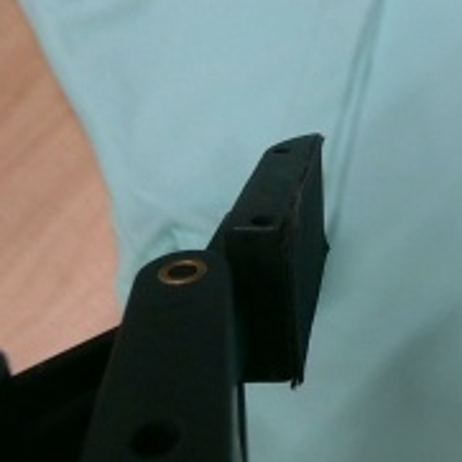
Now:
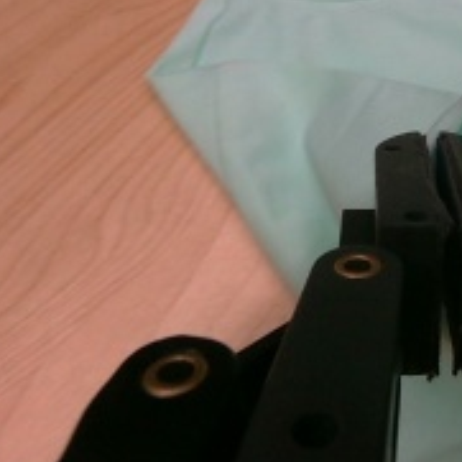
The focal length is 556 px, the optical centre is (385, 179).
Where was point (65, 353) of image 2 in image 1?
hidden
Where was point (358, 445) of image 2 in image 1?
on the gripper
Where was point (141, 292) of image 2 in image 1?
hidden
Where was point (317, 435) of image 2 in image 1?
on the gripper
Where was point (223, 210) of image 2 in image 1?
hidden
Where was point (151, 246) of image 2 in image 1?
hidden
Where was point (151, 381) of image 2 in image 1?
on the gripper
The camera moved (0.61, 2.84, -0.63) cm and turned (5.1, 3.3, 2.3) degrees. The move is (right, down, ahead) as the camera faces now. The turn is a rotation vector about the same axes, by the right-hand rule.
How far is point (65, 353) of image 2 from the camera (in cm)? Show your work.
Same point in image 1: hidden, so can't triangulate
Estimated depth ≈ 15.9 cm
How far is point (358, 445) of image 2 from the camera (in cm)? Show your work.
Same point in image 1: it moves with the camera, so can't triangulate
Estimated depth ≈ 5.0 cm
